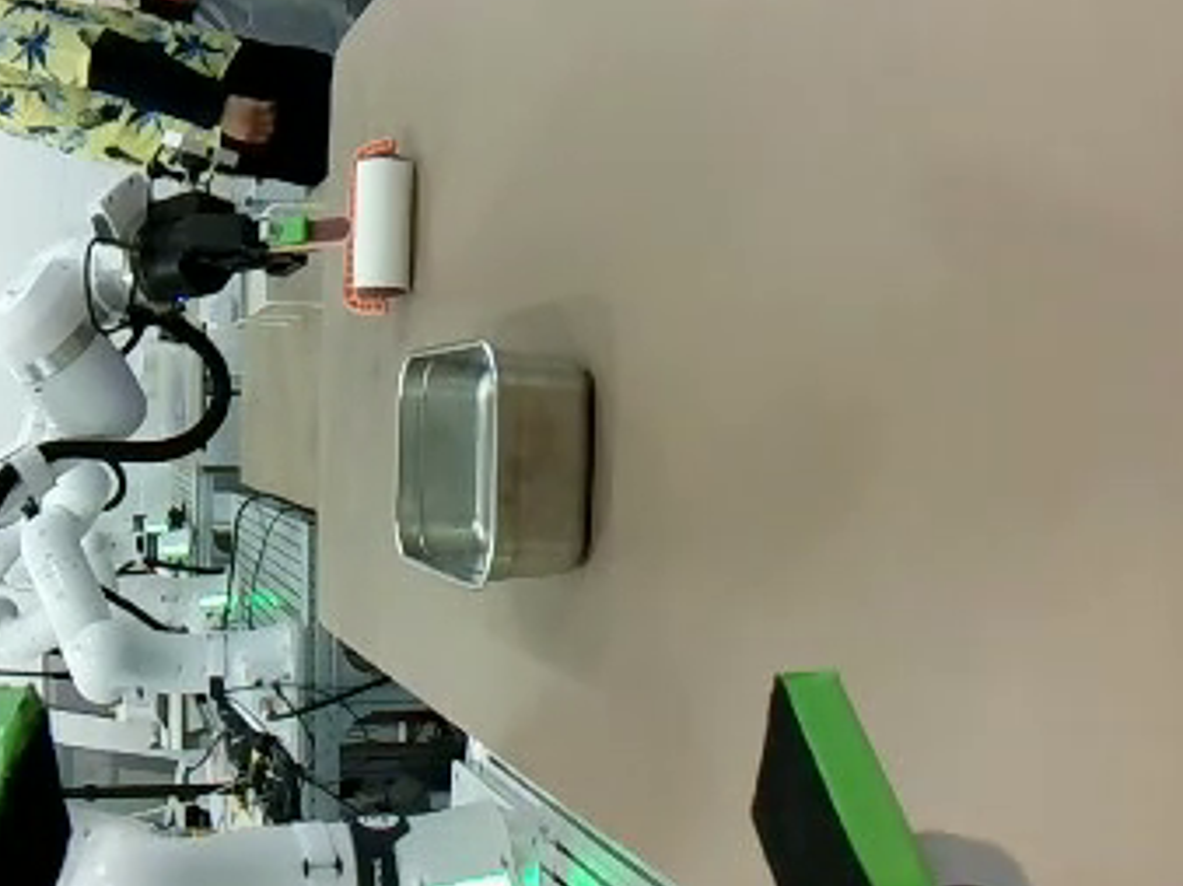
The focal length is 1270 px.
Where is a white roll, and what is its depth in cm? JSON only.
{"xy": [383, 180], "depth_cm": 97.2}
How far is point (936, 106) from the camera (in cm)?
38.5
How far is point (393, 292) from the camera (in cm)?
99.3
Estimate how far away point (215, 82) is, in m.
2.470
